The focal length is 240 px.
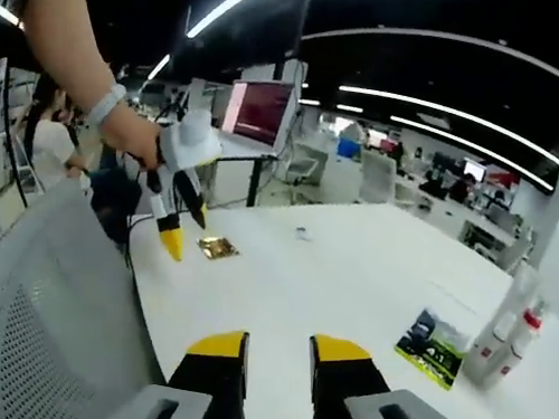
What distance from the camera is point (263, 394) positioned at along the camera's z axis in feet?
0.586

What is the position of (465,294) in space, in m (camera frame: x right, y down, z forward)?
(0.479, 0.205, 0.437)

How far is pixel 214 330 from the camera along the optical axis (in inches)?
9.64

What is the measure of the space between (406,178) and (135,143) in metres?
3.128

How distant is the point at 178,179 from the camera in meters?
0.337

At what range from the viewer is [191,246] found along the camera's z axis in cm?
39.8

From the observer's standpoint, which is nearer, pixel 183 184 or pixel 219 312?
pixel 219 312

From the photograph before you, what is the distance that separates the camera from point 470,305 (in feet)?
1.287

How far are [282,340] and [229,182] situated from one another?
6.487ft

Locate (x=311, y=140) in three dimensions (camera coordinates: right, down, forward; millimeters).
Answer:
(480, -1046, 3440)

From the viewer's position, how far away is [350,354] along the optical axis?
8.0cm

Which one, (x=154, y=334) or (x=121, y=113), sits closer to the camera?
(x=154, y=334)

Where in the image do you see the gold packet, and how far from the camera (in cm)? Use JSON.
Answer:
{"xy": [217, 246], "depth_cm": 41.8}

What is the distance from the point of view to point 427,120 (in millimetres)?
4558

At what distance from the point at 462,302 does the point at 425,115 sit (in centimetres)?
568.5

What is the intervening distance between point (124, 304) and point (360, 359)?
0.273m

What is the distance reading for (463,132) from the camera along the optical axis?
399.3 cm

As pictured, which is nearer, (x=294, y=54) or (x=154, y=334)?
(x=154, y=334)

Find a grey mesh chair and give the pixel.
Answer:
[37, 337]

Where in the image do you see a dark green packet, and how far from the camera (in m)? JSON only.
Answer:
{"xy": [429, 345], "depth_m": 0.265}
